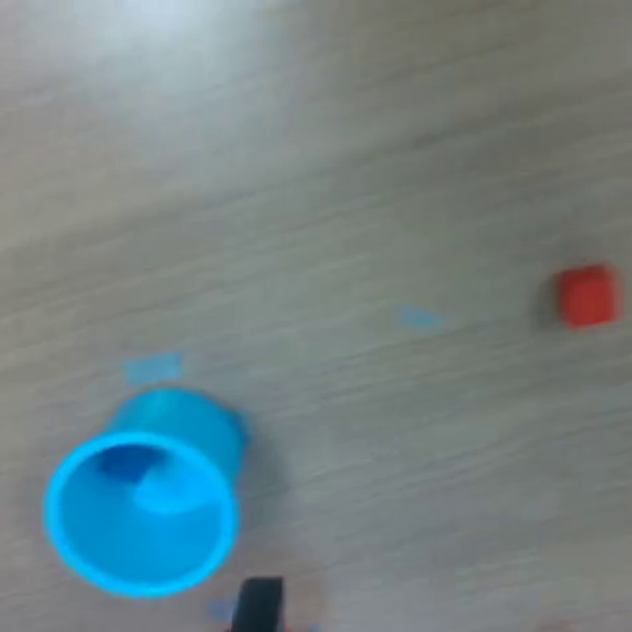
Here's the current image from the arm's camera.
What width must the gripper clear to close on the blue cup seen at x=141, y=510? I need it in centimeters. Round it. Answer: 9cm
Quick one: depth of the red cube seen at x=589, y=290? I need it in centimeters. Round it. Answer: 43cm
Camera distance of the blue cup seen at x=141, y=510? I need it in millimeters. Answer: 498mm
